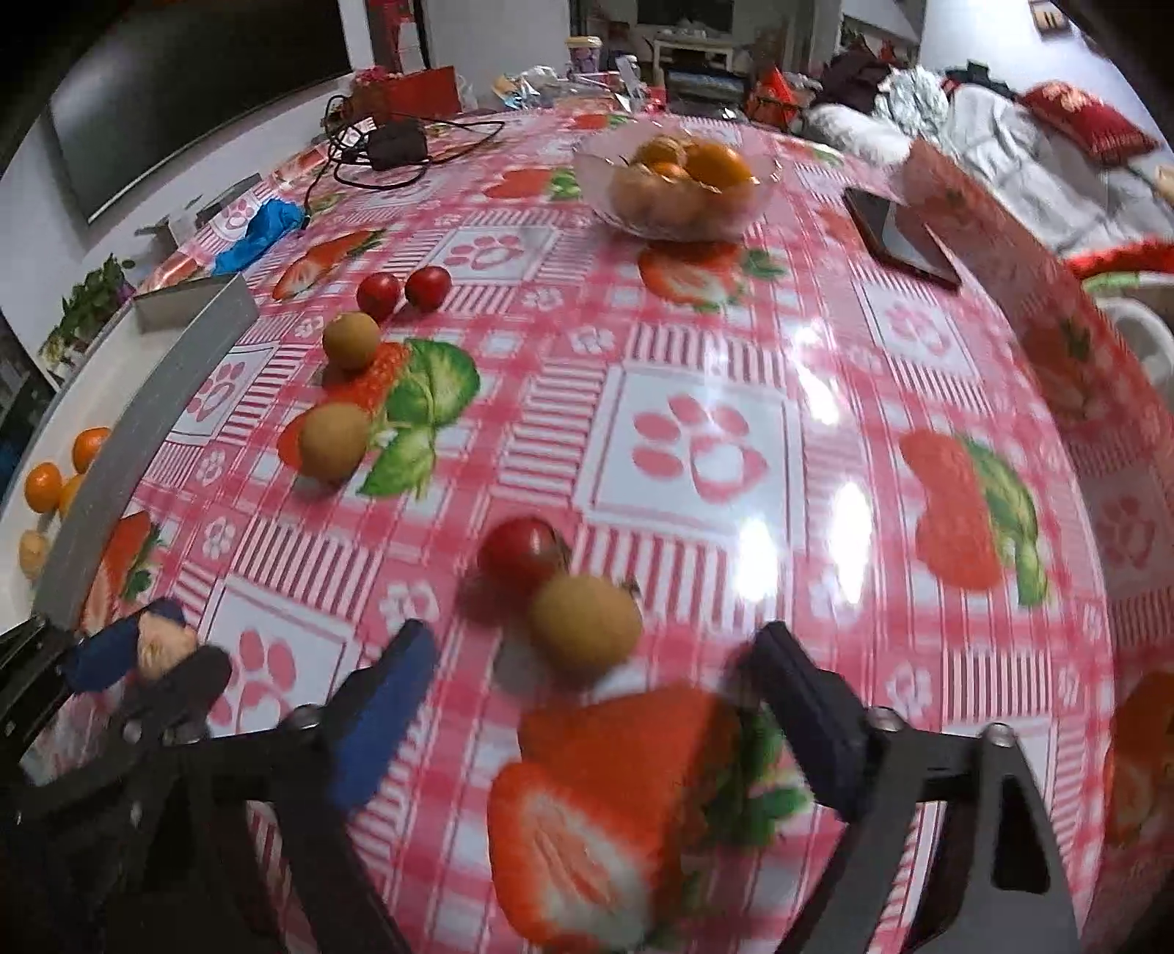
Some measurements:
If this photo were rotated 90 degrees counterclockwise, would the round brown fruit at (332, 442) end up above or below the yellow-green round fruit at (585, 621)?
below
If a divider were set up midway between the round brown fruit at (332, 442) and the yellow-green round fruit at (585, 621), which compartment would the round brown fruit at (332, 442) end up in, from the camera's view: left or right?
left
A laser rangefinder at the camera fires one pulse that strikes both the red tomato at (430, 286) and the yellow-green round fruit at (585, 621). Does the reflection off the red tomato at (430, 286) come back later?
yes
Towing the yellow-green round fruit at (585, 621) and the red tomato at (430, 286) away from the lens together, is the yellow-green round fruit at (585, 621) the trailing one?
yes
